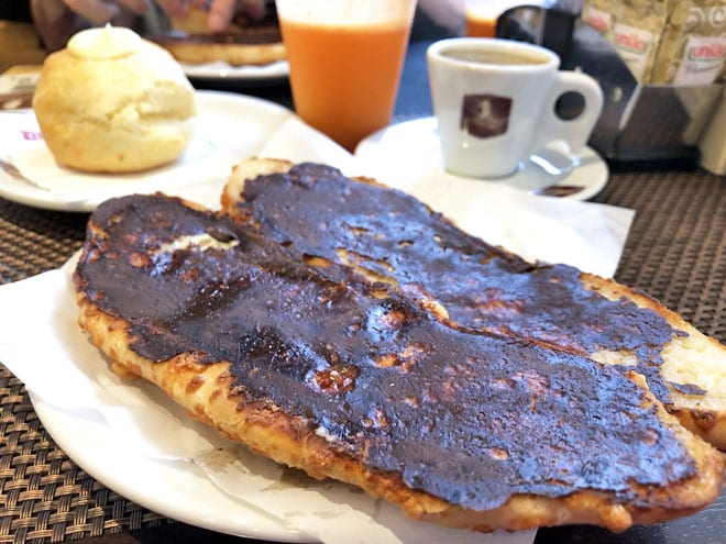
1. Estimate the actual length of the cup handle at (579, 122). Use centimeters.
4.3 cm
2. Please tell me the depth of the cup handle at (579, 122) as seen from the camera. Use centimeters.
42.8 cm
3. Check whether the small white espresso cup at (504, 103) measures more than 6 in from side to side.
no
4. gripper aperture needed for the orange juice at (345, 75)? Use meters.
0.058 m
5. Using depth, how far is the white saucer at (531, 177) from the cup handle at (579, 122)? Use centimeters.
3.4 cm
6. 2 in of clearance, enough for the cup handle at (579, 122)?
yes
